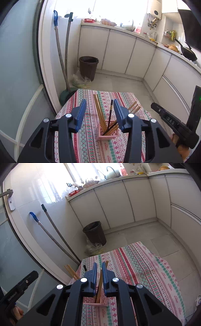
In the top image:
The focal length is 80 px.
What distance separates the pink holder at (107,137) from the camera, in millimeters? 229
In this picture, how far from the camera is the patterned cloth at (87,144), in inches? 10.3
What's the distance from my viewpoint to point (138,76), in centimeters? 128.9
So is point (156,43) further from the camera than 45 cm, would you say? yep
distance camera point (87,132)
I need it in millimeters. 309
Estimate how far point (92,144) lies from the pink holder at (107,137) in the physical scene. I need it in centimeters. 10.6
